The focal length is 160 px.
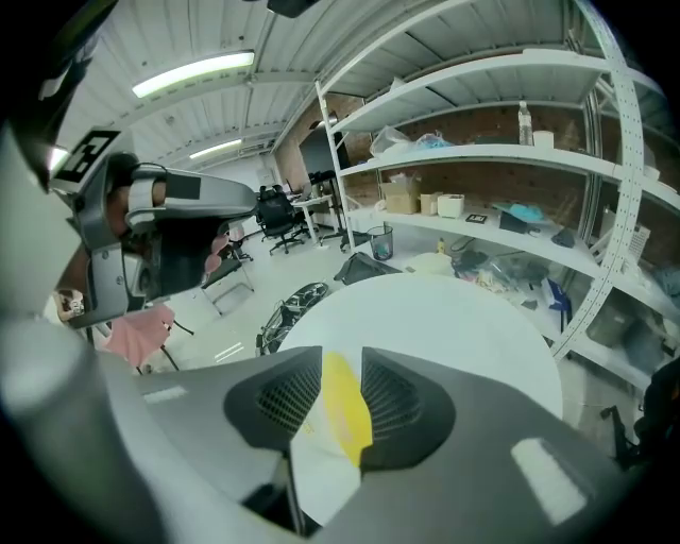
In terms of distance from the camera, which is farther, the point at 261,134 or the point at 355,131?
the point at 261,134

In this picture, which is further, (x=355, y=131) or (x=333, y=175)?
(x=333, y=175)

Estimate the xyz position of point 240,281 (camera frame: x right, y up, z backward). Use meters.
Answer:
(-1.419, -0.156, -2.034)

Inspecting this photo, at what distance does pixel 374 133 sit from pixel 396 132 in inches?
28.01

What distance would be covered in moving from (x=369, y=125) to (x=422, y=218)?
103.4 centimetres

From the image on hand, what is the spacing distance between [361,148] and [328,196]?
3.110 feet

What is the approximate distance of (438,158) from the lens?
3.318ft

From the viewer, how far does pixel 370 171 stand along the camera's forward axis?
1.76m

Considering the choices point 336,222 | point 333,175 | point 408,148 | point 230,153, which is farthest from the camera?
point 230,153

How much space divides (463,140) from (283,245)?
2957mm

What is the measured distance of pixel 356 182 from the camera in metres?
2.04

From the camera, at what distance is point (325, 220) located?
10.546 ft

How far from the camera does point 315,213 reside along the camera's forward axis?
11.298 ft

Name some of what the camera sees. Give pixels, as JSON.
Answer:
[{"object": "round white table", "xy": [456, 318]}, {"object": "corn cob", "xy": [343, 409]}]

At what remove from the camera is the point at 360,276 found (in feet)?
4.51

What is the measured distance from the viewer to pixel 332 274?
170.8cm

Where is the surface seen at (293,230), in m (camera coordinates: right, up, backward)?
(-1.029, 0.860, -3.314)

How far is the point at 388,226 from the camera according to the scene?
1346 millimetres
